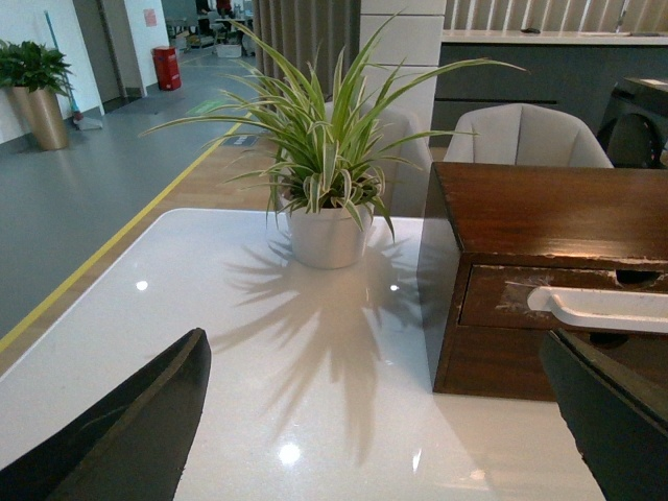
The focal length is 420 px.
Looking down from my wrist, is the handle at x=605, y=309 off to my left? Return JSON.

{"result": false}

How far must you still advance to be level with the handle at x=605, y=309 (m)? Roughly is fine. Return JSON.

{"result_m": 0.24}

